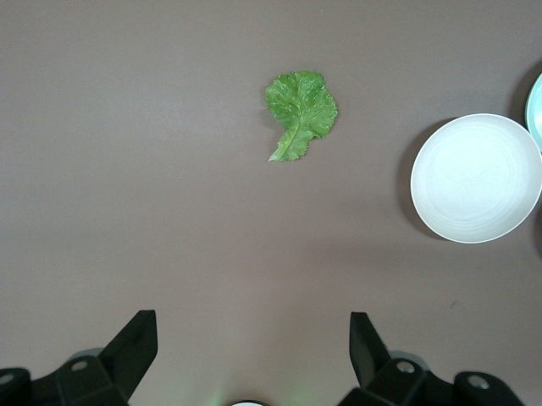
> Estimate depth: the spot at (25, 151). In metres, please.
0.615 metres
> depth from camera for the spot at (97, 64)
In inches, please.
23.0 inches
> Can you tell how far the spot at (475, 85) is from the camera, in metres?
0.564 metres
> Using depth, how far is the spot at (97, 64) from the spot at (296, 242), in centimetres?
48.4 centimetres
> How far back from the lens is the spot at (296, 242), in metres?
0.623 metres
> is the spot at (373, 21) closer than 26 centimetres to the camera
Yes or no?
no
